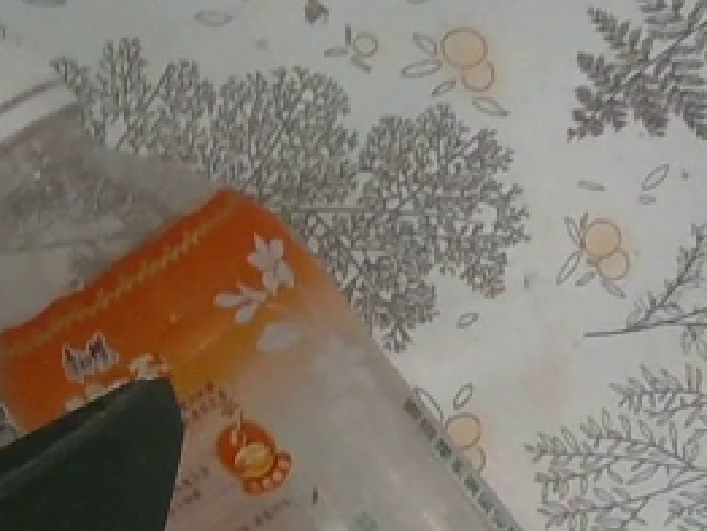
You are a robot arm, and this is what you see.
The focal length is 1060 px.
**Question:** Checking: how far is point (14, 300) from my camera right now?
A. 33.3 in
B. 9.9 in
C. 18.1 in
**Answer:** B

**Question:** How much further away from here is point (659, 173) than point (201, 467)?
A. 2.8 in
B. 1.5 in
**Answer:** A

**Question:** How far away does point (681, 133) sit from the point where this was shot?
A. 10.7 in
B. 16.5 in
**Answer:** A

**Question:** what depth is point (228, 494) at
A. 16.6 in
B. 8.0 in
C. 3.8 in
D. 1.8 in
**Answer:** B

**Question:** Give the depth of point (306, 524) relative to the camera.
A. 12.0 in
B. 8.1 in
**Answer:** B

